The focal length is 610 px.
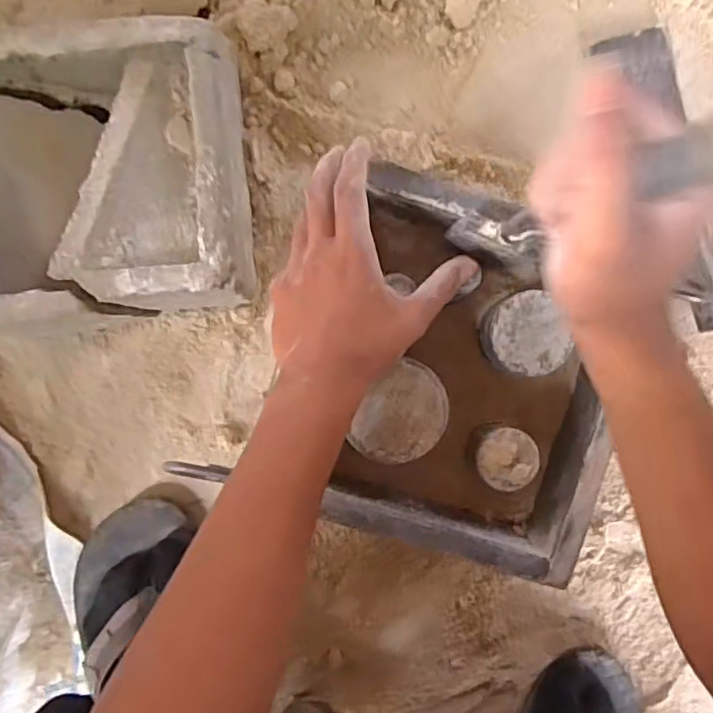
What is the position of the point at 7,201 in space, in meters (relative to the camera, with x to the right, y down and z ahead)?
(-0.253, -0.112, 0.463)

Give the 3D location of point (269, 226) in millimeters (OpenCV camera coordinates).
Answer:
(-72, -108, 520)

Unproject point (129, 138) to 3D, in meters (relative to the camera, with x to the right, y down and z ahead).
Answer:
(-0.161, -0.155, 0.452)

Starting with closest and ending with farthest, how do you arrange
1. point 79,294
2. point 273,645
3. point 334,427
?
point 273,645
point 334,427
point 79,294

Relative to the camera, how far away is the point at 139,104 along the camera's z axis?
0.45 metres

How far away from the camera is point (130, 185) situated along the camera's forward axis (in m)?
0.45

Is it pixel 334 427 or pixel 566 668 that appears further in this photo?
pixel 566 668

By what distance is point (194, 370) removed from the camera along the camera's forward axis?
1.756 feet

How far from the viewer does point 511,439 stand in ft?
1.36

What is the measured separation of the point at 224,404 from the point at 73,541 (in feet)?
0.59

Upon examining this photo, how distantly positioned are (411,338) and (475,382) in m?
0.13

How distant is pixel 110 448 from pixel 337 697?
12.07 inches

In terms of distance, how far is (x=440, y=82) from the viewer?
526mm

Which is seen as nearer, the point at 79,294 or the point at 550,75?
the point at 79,294

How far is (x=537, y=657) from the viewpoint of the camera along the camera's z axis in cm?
54.5

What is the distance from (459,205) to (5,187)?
329 millimetres

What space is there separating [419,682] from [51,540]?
35.6 centimetres

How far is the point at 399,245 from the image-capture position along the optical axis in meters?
0.49

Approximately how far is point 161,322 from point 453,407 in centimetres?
26.0

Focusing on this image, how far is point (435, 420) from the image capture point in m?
0.41

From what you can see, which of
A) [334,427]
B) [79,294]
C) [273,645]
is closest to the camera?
[273,645]

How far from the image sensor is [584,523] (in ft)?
1.36
